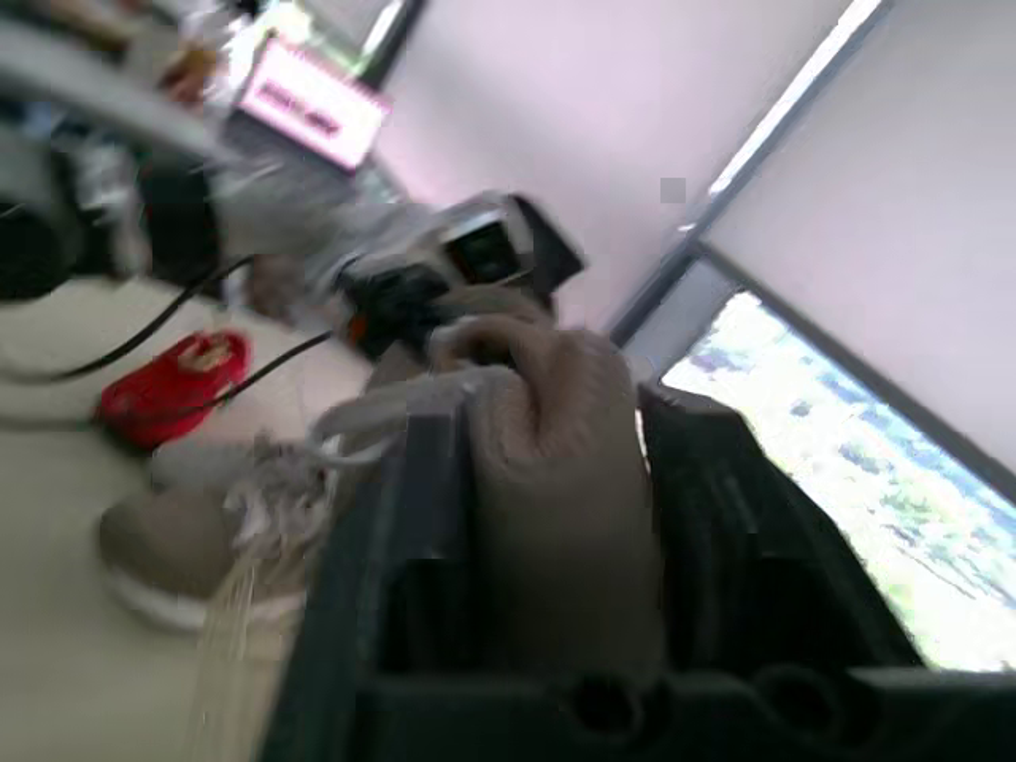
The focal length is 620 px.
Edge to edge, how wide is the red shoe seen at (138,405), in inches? 2.7 inches
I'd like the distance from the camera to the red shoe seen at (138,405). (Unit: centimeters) 48.3 centimeters
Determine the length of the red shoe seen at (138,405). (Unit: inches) 5.3 inches
